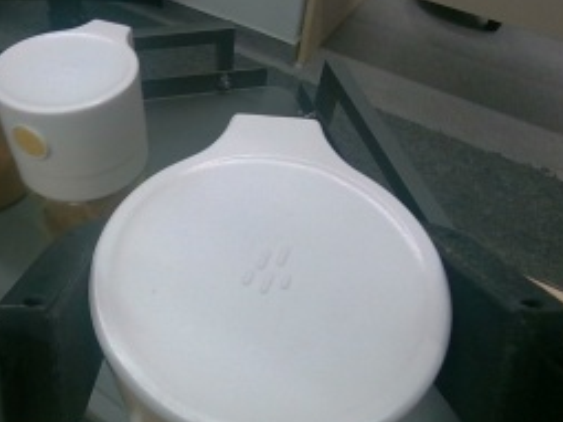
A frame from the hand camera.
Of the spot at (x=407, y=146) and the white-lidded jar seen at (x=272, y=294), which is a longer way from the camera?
The spot at (x=407, y=146) is the farther one.
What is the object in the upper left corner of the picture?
It is a container with a white lid that has a round yellow spot on its side.
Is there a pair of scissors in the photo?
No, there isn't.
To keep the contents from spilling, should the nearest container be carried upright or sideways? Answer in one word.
Upright
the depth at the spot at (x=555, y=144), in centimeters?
Maybe 170.9 centimetres.
